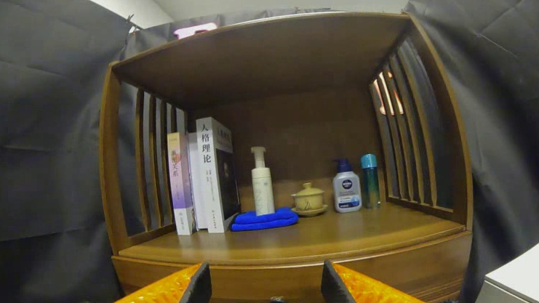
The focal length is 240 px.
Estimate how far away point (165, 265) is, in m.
0.28
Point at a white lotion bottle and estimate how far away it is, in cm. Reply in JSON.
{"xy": [262, 188], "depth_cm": 53.8}
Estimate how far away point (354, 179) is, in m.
0.52
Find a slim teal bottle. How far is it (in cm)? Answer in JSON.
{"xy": [369, 160], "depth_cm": 51.9}
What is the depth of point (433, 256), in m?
0.23
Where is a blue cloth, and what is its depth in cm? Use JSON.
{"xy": [246, 222], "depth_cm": 46.7}
